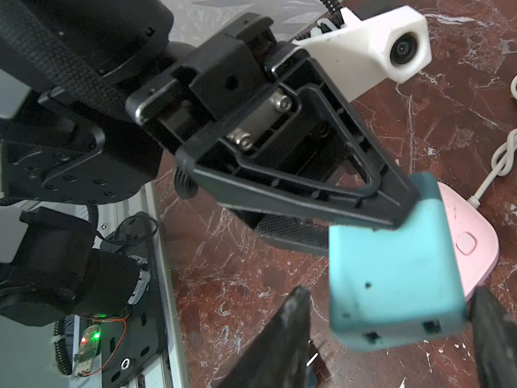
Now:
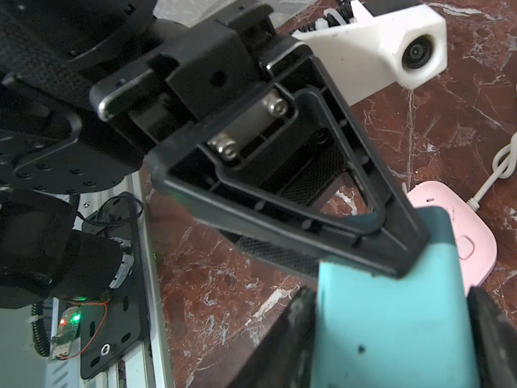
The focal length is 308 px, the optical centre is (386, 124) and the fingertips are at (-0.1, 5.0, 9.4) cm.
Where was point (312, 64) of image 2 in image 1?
[311, 65]
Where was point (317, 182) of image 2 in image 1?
[323, 170]
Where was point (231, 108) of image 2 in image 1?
[244, 107]
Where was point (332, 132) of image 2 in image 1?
[331, 121]
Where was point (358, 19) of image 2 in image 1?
[348, 24]
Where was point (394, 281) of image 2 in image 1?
[391, 231]
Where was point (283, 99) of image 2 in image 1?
[287, 95]
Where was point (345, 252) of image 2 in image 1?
[349, 212]
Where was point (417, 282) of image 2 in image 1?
[410, 230]
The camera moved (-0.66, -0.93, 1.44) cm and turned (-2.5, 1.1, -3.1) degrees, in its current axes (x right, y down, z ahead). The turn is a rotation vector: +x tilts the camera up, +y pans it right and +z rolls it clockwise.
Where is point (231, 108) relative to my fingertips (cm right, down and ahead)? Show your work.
Same point in image 1: (244, 107)
Lens distortion: small
Without the rotation = (244, 107) rotated by (2.5, -1.1, 3.1) degrees = (238, 85)
Parallax in y = 85 - 108 = -23 px
Pixels from centre = 85 - 124 = -39 px
Depth = (focal length * move down - pixels from centre * move ahead) / parallax = (308 * (-0.93) - (-39) * 1.44) / (-23) = (-286.44 - (-56.16)) / (-23) = -230.28 / (-23) = 10.0 cm
Right of the camera = (x - centre x) * depth / focal length = (231 - 386) * 10.0 / 308 = -5.0 cm
Down from the camera = (y - centre y) * depth / focal length = (108 - 124) * 10.0 / 308 = -0.5 cm
From the fingertips = (right, down, depth) - fingertips = (-5.0, -0.5, 10.0) - (-0.1, 5.0, 9.4) = (-4.9, -5.5, 0.6) cm
Between the fingers? no
